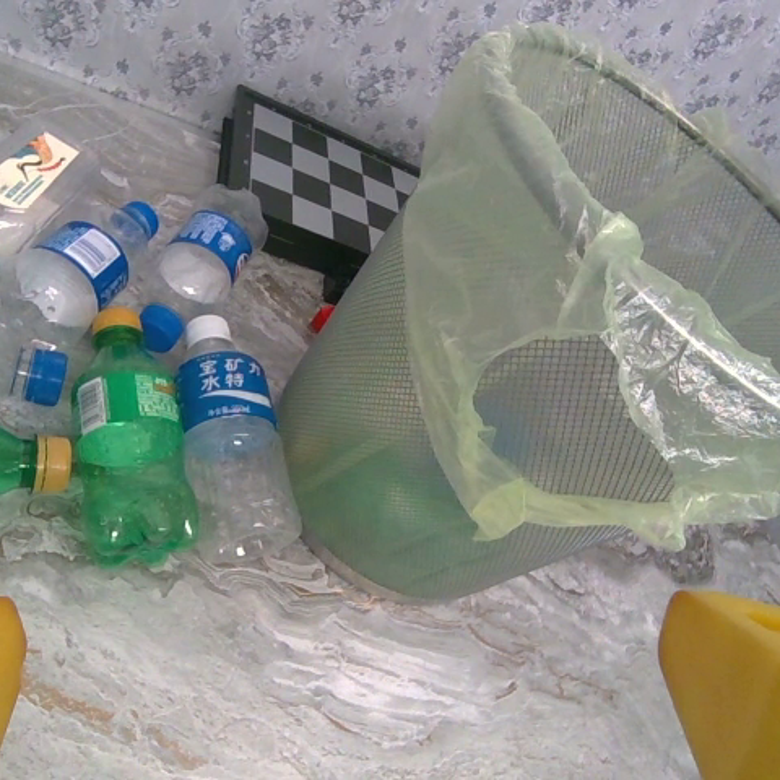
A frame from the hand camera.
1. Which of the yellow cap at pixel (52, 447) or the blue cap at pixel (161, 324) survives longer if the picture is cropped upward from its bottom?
the blue cap
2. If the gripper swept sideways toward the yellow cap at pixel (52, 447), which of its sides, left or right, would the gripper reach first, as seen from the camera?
right
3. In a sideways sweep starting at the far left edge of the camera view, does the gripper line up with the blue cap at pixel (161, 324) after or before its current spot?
before
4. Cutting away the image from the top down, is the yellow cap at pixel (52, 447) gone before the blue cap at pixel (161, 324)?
no
